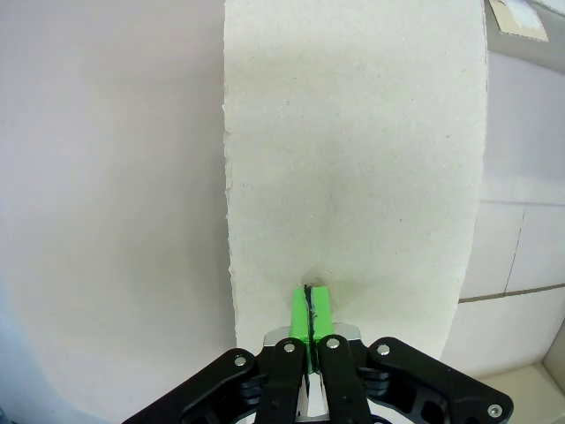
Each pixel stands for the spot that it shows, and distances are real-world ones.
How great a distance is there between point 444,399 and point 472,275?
8.91 inches

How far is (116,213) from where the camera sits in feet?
0.862

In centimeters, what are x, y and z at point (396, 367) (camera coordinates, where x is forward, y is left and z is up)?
(8.7, -3.6, -4.7)

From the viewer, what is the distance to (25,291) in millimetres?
308

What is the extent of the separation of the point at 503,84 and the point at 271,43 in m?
0.211

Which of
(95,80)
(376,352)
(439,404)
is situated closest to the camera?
(439,404)

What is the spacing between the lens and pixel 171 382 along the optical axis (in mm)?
324

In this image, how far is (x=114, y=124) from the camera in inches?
9.37

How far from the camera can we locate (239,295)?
0.148 metres

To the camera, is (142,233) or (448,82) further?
(142,233)

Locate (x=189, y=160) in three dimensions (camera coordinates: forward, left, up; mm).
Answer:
(243, 72, 44)

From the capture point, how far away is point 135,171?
0.250 meters

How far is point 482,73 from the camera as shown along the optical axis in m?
0.110

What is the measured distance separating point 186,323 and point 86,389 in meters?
0.245

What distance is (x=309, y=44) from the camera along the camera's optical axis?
0.372ft

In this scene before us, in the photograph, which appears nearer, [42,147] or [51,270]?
[42,147]

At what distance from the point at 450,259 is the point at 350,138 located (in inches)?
2.96

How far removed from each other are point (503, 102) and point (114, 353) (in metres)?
0.473

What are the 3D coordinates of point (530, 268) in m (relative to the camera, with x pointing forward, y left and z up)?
(0.250, -0.252, -0.054)

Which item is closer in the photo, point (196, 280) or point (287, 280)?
point (287, 280)

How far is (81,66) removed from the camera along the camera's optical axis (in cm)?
22.3

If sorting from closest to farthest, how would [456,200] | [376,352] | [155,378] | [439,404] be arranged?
[439,404] → [376,352] → [456,200] → [155,378]

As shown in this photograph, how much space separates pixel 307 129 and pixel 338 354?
8.4 cm
